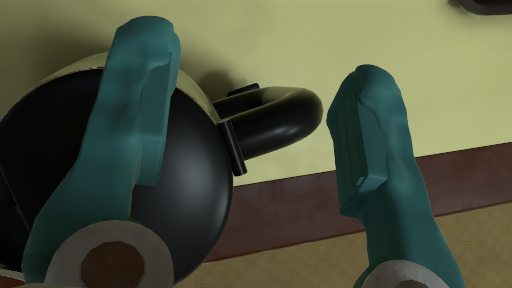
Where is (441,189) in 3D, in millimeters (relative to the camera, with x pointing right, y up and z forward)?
(202, -50, 471)

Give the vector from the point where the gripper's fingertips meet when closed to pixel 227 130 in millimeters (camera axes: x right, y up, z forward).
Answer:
(-15, -12, 87)

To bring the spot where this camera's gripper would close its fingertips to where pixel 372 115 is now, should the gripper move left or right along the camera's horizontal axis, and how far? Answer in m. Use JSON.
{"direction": "right", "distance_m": 0.029}

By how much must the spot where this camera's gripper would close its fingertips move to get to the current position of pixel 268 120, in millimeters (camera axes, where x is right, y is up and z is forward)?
(6, -7, 99)

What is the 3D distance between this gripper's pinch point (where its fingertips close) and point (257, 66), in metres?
0.286

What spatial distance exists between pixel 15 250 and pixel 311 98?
6.79 inches

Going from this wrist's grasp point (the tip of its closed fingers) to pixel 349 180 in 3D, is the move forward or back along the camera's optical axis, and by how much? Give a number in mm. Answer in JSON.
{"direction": "back", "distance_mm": 20}

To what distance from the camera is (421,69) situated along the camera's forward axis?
1.460 ft

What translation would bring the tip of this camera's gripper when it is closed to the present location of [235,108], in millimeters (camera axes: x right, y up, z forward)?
(-17, 9, 215)

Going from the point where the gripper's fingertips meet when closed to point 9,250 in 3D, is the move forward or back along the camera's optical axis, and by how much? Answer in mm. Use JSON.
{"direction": "forward", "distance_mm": 95}

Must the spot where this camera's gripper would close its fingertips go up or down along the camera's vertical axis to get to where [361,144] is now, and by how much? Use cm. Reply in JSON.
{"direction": "down", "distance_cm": 1.9}

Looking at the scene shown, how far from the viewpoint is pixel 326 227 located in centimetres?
44.4

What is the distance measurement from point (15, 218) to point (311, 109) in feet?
0.577

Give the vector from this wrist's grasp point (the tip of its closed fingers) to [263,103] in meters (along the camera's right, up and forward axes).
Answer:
(0.005, 0.011, 0.200)

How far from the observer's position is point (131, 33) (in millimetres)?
102

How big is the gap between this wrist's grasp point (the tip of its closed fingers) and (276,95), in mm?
158

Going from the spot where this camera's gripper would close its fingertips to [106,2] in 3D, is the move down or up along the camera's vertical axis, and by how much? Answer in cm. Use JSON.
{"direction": "up", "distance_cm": 10.0}

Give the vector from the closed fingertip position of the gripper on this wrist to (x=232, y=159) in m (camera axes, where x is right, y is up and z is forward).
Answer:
(-0.012, -0.026, 0.090)

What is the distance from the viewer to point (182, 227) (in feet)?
0.675

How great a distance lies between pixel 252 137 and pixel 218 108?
0.408 feet
